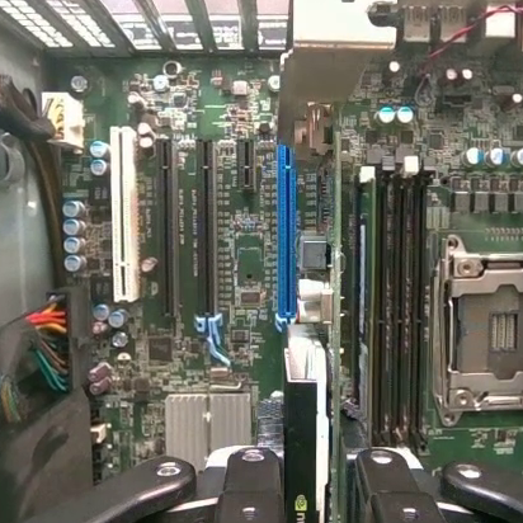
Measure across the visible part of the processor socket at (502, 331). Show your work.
Physical size ≈ 8.4 cm
Endpoints: (502, 253), (502, 409)
Size in the image = 409 - 253 = 156 px
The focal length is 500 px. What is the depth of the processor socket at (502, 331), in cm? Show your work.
Distance from the camera = focal length · physical size / size in the image = 500 · 8.4 / 156 = 26.9 cm
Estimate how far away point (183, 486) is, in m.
0.096
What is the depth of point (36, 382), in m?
0.216
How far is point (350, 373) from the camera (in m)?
0.265
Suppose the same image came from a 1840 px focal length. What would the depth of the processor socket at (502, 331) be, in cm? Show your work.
Distance from the camera = focal length · physical size / size in the image = 1840 · 8.4 / 156 = 99.1 cm
